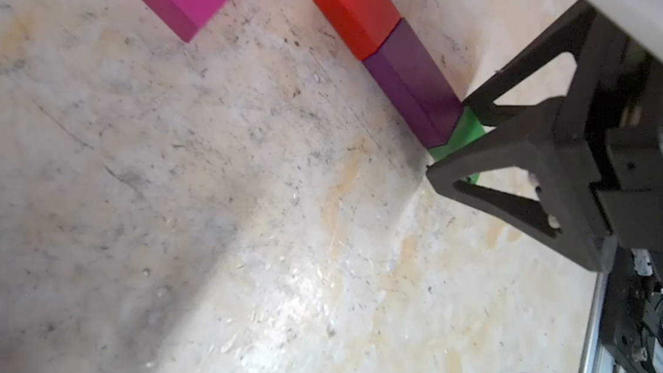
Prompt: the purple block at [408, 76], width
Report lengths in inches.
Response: Close to 1.2 in.

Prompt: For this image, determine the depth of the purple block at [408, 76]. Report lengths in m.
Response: Close to 0.201 m.

